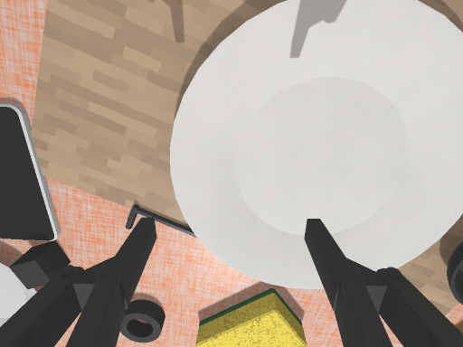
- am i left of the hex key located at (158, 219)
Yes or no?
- No
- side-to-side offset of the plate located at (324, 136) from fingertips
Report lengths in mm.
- Right by 80 millimetres
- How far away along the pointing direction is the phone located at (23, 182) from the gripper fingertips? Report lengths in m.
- 0.121 metres
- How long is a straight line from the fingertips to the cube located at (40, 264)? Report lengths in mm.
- 245 millimetres
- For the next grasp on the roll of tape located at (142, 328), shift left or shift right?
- Left
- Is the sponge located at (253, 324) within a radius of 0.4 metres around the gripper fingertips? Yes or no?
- Yes
